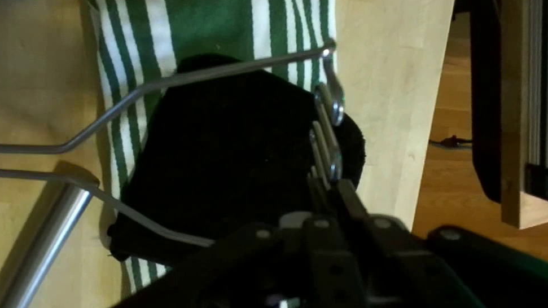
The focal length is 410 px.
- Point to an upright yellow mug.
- Upright yellow mug not found.
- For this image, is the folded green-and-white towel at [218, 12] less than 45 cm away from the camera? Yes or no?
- Yes.
